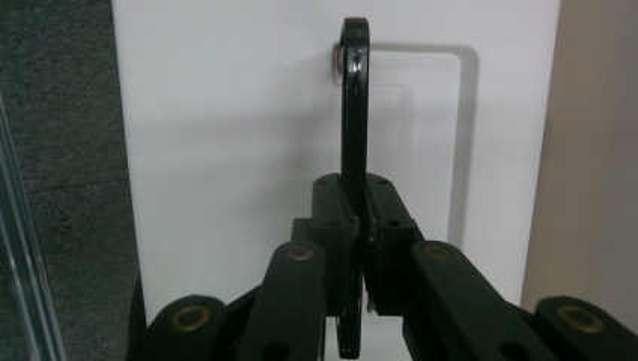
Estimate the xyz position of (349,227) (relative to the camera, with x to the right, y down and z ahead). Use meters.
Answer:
(0.008, 0.012, 0.083)

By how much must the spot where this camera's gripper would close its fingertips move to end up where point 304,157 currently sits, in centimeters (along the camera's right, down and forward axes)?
(-1.8, -2.1, 7.2)

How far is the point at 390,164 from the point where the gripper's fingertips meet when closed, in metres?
0.086

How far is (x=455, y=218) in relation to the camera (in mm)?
201

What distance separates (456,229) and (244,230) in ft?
0.424

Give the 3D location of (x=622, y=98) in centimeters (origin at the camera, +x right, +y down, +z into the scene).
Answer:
(12.8, -3.5, 13.8)

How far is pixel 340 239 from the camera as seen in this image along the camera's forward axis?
0.261 ft

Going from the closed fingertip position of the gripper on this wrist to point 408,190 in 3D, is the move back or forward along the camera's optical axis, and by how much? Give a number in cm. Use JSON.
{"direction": "forward", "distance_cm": 8.2}

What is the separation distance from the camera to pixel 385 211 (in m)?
0.086

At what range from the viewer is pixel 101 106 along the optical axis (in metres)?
0.777

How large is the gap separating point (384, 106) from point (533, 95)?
0.282 feet

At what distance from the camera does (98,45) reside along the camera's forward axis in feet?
2.450

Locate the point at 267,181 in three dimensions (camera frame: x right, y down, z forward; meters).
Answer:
(-0.030, 0.000, 0.187)

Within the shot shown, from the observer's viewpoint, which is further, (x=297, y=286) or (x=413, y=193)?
(x=413, y=193)

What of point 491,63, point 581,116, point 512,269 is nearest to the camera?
point 581,116

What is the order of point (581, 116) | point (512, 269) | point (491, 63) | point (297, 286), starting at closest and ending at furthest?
point (297, 286) < point (581, 116) < point (491, 63) < point (512, 269)

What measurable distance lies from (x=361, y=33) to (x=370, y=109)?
0.330 ft

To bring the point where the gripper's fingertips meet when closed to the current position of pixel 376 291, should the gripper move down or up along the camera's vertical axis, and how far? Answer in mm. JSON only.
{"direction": "down", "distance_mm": 20}

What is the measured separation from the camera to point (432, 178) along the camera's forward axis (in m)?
0.195

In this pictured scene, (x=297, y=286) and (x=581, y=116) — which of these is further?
(x=581, y=116)

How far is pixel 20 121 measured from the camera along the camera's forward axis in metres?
0.768

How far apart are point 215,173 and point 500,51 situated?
0.173 metres

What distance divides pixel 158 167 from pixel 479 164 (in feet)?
0.607

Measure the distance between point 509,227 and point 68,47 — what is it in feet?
3.084

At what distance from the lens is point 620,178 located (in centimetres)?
13.9

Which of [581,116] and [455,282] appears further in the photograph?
[581,116]

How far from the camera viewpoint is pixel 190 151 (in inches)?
7.06
